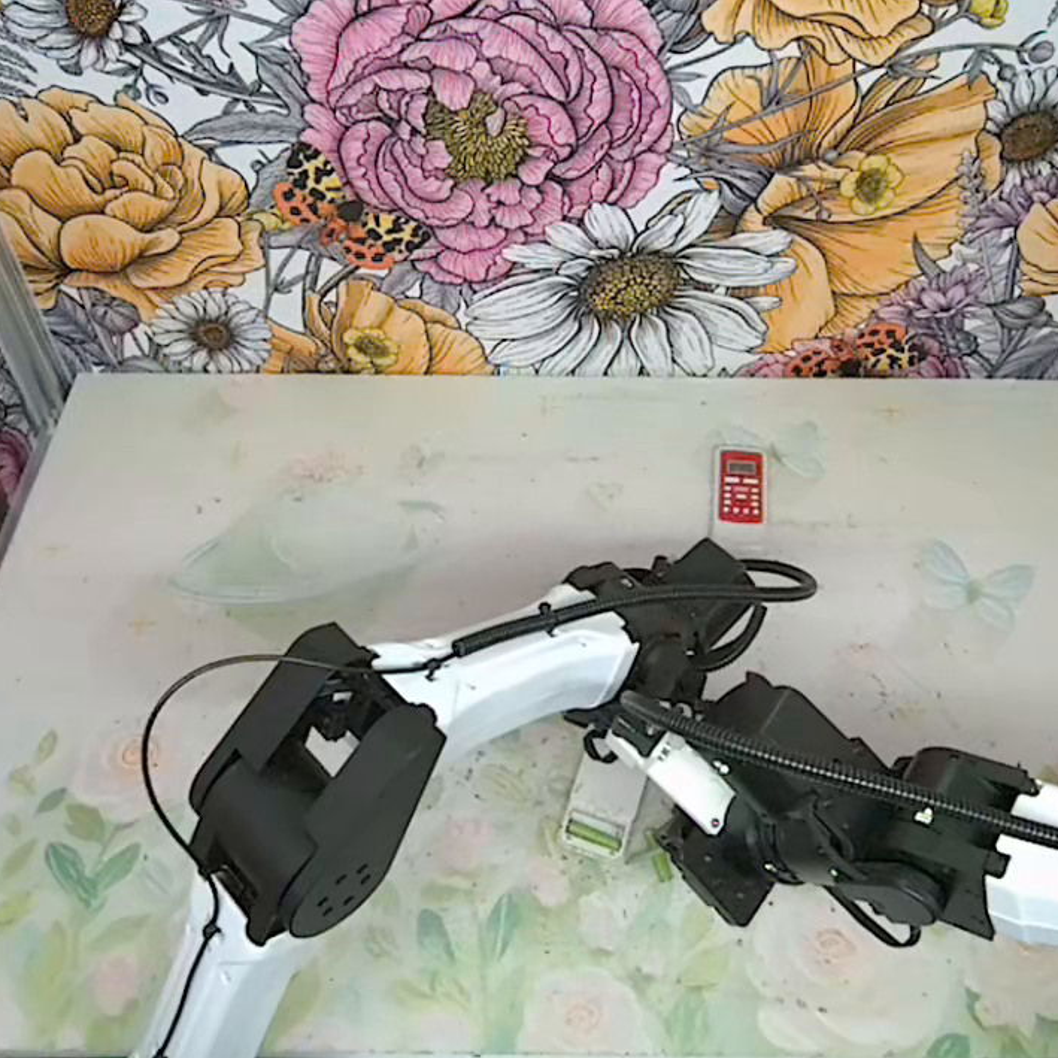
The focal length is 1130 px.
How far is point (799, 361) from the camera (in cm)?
125.5
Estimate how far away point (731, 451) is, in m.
1.18
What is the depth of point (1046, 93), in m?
1.01
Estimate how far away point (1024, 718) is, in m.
1.00
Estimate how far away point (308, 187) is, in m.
1.08
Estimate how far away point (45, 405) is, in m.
1.25
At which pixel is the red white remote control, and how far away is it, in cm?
(739, 470), 115.3 cm
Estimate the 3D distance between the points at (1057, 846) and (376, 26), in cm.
80.6
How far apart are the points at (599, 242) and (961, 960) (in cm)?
71.1
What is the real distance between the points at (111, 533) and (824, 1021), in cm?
78.1
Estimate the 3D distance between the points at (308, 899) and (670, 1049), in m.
0.41
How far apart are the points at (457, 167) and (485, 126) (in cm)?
5.4
